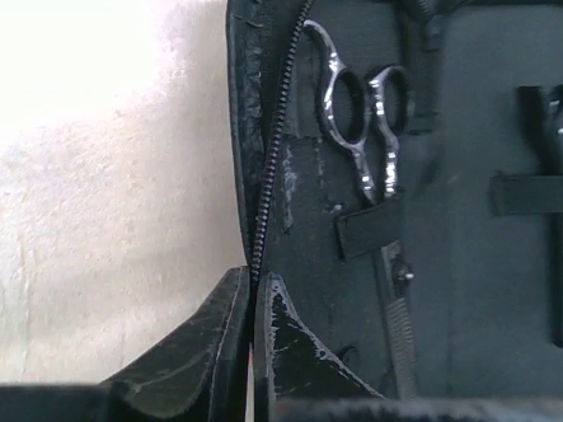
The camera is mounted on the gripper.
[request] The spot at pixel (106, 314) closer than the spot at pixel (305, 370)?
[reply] No
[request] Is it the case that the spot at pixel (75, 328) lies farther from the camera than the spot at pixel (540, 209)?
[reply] No
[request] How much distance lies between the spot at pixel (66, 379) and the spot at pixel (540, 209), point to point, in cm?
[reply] Somewhere around 19.9 cm.
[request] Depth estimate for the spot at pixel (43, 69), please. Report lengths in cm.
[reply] About 17.7 cm.
